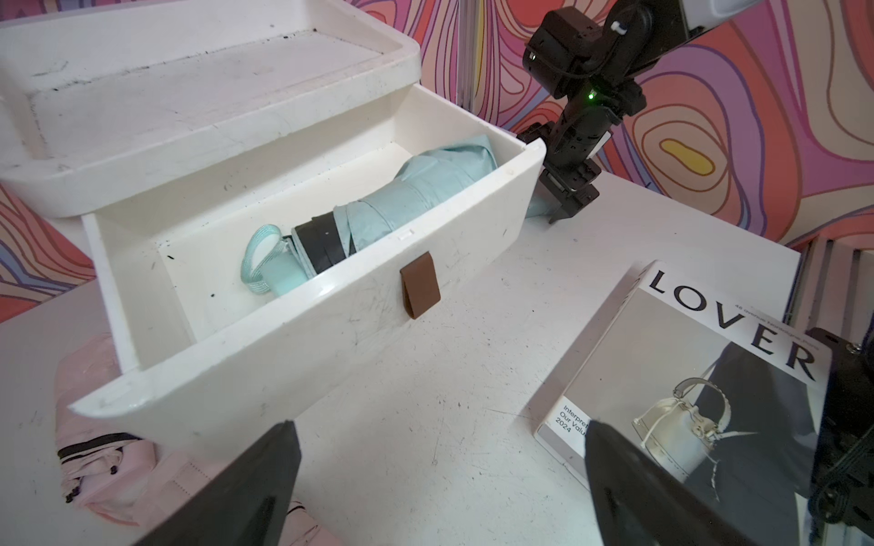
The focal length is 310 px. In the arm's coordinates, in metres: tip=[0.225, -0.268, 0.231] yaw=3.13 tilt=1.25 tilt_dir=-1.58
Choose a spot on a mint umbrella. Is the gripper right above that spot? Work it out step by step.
Mint umbrella: pixel (411, 198)
Going straight down, the gripper lands at: (442, 533)
Gap right in the image ≈ -0.018 m
Gap up in the image ≈ 0.136 m
Image right, in the arm's axes = (cos(yaw), sin(yaw)) = (cos(3.13), sin(3.13)) = (-1.000, 0.012)
Image up, in the arm's axes = (-sin(yaw), cos(yaw)) = (-0.012, -1.000)
Move = gap right × image right + gap up × image up = -0.018 × (-1.000, 0.012) + 0.136 × (-0.012, -1.000) = (0.016, -0.136) m
New position = tip + move = (0.225, -0.268) + (0.016, -0.136) = (0.241, -0.404) m
Distance to move = √(0.016² + (-0.136)²) = 0.137 m
Lined up (within 0.02 m)? 0.137 ≥ 0.02, so no
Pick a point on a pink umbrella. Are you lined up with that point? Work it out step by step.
Pink umbrella: pixel (108, 454)
Going straight down, the gripper lands at: (442, 533)
Gap right in the image ≈ -0.288 m
Gap up in the image ≈ 0.047 m
Image right, in the arm's axes = (cos(yaw), sin(yaw)) = (cos(3.13), sin(3.13)) = (-1.000, 0.012)
Image up, in the arm's axes = (-sin(yaw), cos(yaw)) = (-0.012, -1.000)
Move = gap right × image right + gap up × image up = -0.288 × (-1.000, 0.012) + 0.047 × (-0.012, -1.000) = (0.287, -0.050) m
New position = tip + move = (0.225, -0.268) + (0.287, -0.050) = (0.512, -0.318) m
Distance to move = √(0.287² + (-0.050)²) = 0.291 m
Lined up (within 0.02 m)? 0.291 ≥ 0.02, so no
